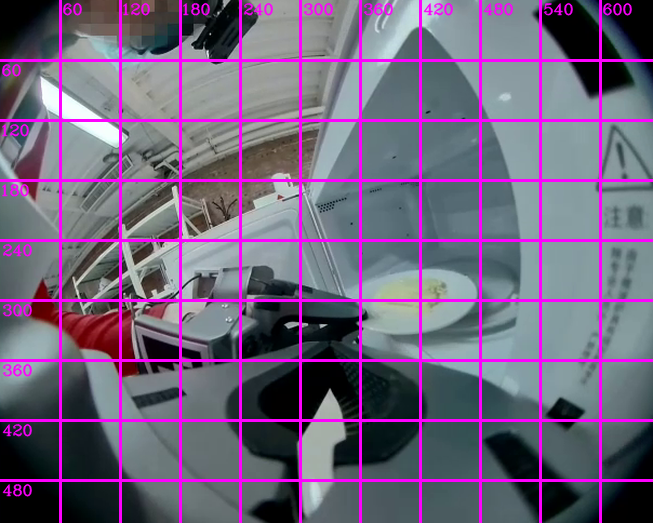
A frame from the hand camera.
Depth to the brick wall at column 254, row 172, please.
1.865 metres.

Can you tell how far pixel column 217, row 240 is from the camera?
0.275 metres.

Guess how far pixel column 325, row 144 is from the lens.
0.115 metres.

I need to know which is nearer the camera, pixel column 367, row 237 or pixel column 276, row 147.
Pixel column 367, row 237.

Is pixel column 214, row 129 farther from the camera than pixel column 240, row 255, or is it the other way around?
Pixel column 214, row 129.

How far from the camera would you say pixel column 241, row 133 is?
1.454 metres.

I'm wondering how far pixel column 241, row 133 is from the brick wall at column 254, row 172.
0.511 metres.

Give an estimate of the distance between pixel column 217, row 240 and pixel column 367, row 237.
0.289 metres.

